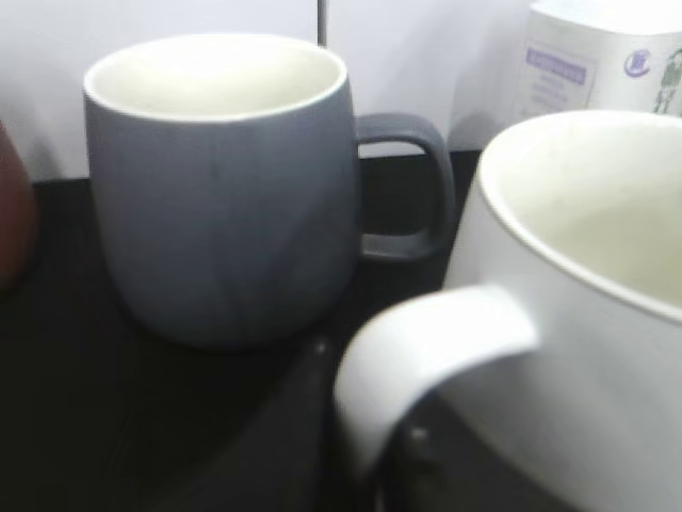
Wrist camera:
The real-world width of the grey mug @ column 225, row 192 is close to 113mm.
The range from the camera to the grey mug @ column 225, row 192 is 143mm.
